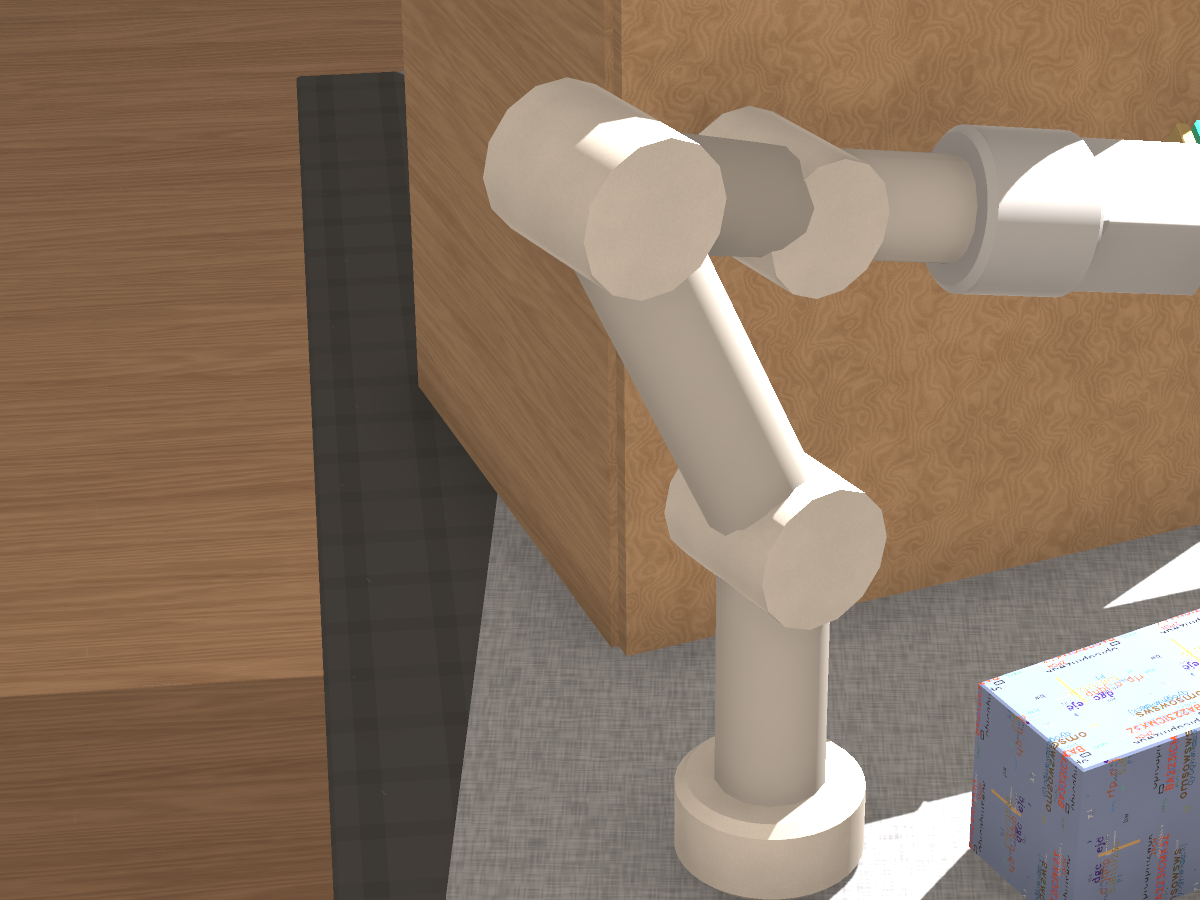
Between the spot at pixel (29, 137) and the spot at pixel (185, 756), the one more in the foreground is the spot at pixel (185, 756).
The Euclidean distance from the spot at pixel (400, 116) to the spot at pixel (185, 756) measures 89 centimetres.
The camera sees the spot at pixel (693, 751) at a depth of 119 centimetres.
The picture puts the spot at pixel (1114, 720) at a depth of 113 centimetres.
